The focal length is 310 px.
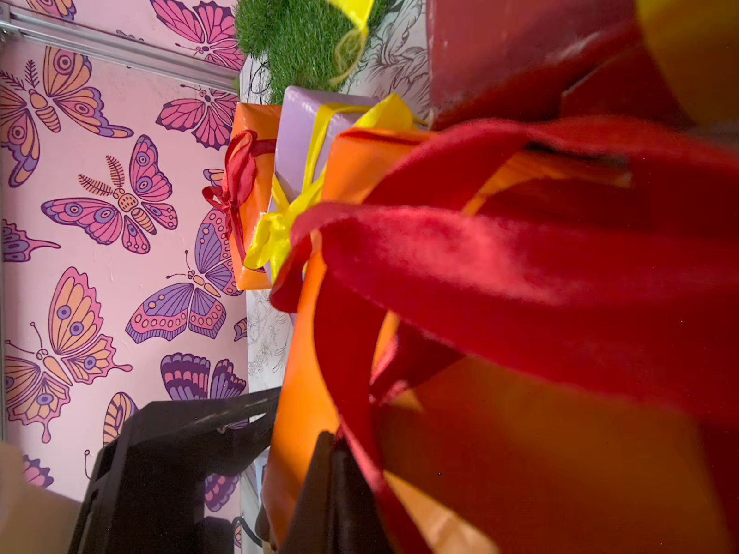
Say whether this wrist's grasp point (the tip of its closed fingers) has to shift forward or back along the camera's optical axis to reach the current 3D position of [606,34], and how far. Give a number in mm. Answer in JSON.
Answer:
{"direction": "back", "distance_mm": 24}

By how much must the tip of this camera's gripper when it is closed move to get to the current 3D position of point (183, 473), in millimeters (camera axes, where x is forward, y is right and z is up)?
(58, -87, -47)

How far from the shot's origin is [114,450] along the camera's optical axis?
134 millimetres

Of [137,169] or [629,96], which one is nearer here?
[629,96]

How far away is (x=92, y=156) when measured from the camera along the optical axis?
19.90 inches

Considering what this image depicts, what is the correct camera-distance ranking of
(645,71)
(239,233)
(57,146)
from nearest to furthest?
(645,71) → (239,233) → (57,146)

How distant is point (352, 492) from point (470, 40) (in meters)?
0.117

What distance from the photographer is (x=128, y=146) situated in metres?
0.539

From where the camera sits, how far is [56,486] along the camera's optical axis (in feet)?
1.574

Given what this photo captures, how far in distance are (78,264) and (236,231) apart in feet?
1.383

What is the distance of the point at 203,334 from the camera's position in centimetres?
62.0

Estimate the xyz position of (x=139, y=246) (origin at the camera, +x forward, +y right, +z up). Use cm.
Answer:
(55.0, -44.5, 5.5)

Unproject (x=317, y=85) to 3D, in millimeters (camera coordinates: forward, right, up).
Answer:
(307, -54, 180)

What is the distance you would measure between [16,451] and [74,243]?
0.580 metres

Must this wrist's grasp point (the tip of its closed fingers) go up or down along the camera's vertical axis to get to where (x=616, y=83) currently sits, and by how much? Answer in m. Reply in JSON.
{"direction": "up", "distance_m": 0.091}

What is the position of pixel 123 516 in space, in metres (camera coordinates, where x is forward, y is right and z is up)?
(0.116, -0.100, -0.091)

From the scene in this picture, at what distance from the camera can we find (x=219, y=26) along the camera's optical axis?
517mm

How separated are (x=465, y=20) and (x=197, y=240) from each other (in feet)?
2.127

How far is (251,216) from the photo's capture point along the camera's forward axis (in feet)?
0.901

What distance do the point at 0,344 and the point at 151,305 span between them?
0.697 feet

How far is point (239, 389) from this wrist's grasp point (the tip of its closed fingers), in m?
0.663

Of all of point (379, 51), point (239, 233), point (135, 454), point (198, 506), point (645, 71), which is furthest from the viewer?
point (239, 233)

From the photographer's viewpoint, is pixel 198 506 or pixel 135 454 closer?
pixel 135 454

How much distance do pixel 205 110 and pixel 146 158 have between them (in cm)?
15.8

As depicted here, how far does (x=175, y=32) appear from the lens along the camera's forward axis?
0.518 meters

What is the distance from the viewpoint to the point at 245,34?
40.5 centimetres

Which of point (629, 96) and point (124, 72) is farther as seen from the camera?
point (124, 72)
